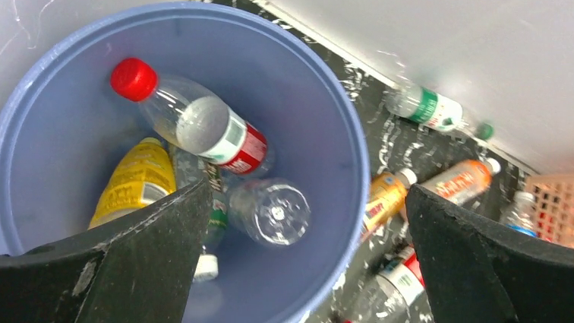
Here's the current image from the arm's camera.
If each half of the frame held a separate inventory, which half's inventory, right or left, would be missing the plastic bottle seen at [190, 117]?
right

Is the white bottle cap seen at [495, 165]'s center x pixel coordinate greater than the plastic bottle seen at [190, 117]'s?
yes

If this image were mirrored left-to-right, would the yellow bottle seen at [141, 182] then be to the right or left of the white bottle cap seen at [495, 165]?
right

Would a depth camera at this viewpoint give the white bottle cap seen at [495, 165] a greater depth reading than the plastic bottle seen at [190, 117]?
yes

